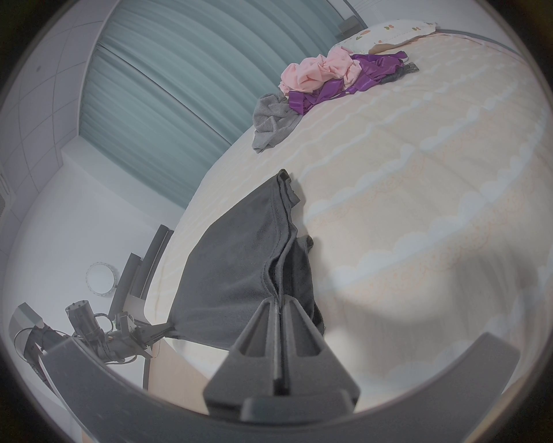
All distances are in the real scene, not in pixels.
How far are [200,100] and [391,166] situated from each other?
5.907 feet

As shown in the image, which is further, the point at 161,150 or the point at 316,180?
the point at 161,150

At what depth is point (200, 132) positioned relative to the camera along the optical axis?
4.693 ft

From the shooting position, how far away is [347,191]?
0.142m

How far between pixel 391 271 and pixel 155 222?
2.821 meters

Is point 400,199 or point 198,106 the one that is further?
point 198,106

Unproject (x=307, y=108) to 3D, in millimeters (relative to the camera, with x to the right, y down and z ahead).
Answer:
(92, -327, 366)

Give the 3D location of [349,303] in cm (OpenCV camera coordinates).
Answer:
(5.1, 5.7, 9.0)

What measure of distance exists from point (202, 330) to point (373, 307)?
20.5cm

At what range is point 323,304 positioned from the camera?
102 mm

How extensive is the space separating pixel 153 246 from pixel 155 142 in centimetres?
149.2

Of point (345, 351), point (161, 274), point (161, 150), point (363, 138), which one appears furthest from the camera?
point (161, 150)

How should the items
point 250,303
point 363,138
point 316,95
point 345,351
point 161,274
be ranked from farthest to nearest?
point 161,274
point 316,95
point 363,138
point 250,303
point 345,351

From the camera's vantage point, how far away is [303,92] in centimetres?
32.5

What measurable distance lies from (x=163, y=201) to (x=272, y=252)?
285.5 cm

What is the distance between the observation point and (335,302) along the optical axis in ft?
0.319

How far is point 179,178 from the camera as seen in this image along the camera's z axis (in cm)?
191.0

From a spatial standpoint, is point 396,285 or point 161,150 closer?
point 396,285

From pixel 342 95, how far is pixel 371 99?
11.4 centimetres

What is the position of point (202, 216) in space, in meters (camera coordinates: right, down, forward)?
(-0.273, -0.019, 0.518)

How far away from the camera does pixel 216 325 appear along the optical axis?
0.149 metres

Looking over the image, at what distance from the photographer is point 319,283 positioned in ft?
0.374

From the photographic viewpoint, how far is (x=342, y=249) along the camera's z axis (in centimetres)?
11.7
